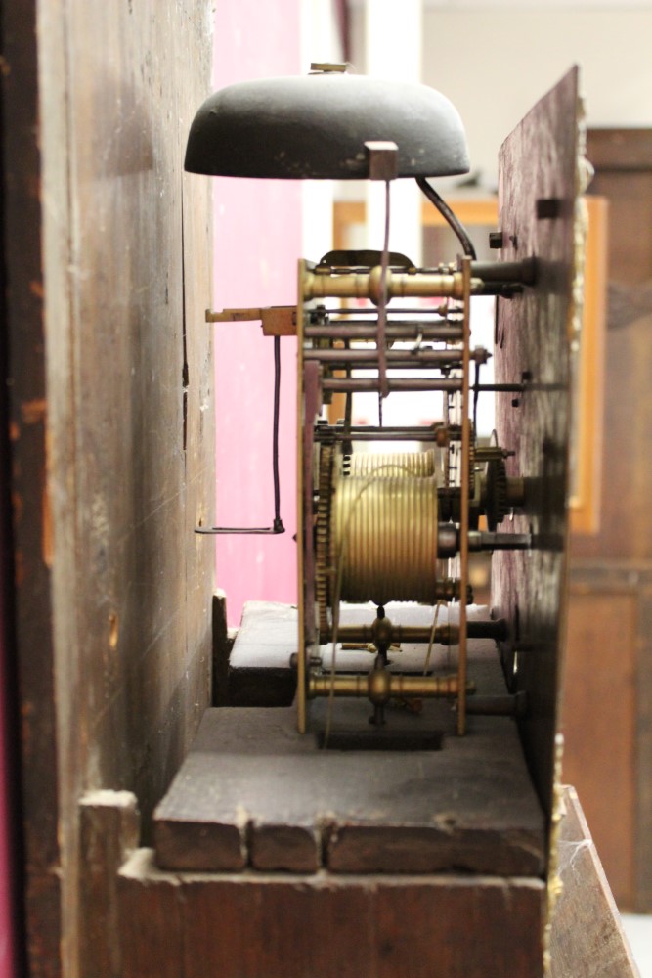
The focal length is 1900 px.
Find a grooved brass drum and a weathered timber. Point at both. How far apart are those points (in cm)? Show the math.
Grooved brass drum: at (385, 538), depth ≈ 66.8 cm
Weathered timber: at (351, 798), depth ≈ 61.5 cm
Offset in the image plane ≈ 8.4 cm
Depth offset = 66.8 − 61.5 = 5.3 cm
Total distance = √(offset in the image plane² + depth offset²) = √(8.4² + 5.3²) = 9.9 cm
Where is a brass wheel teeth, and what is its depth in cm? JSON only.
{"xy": [323, 535], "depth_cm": 66.8}
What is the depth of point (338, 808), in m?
0.607
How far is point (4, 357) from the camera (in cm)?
57.5
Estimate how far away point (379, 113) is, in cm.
66.3
